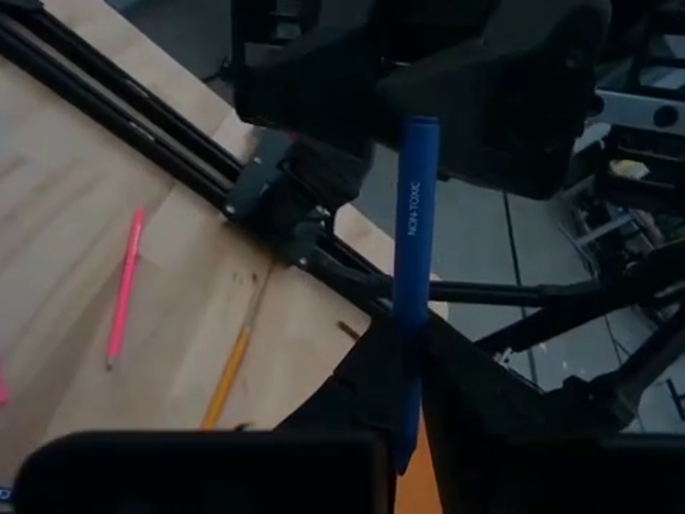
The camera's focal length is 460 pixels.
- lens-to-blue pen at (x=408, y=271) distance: 3.8 inches
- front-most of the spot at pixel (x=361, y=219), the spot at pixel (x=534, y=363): the spot at pixel (x=361, y=219)
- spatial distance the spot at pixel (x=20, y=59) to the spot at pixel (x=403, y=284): 20.9 inches
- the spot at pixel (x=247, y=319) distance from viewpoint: 19.9 inches
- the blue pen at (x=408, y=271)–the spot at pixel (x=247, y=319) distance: 16.9 inches
